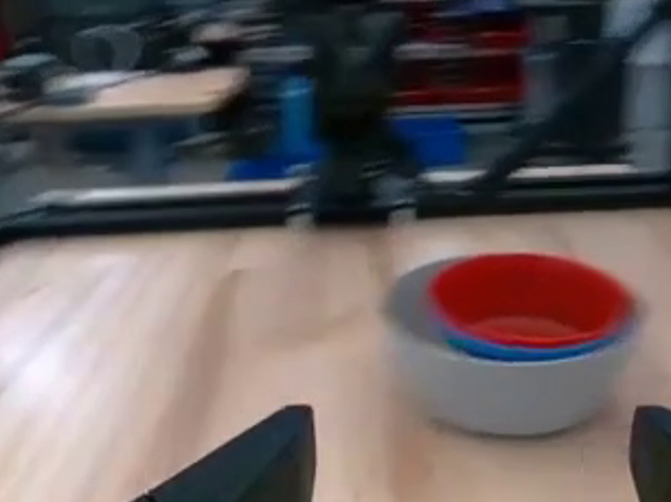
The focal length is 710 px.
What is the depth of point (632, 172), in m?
0.830
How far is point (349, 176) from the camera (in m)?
0.741
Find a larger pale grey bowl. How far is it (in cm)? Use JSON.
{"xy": [507, 400], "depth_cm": 38.4}
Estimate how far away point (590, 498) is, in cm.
36.0
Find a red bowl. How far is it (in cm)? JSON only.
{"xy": [531, 301], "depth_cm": 46.8}
